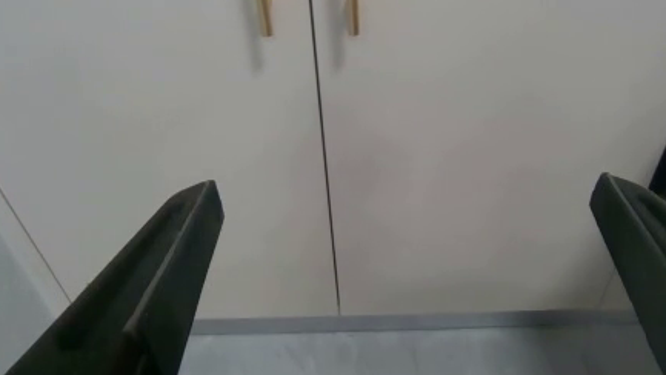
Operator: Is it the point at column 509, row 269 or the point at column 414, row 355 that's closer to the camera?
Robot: Closer: the point at column 509, row 269
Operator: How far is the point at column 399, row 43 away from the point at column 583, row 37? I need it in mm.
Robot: About 182 mm.
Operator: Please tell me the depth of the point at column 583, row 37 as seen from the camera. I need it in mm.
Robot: Around 476 mm.
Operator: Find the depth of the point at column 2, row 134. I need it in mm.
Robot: 563 mm, roughly.
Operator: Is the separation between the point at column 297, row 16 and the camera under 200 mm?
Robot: no
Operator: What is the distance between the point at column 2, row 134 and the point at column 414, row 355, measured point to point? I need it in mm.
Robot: Straight line: 659 mm.
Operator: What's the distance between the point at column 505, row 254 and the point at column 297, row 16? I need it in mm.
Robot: About 416 mm.
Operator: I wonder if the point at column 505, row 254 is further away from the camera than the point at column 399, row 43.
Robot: yes
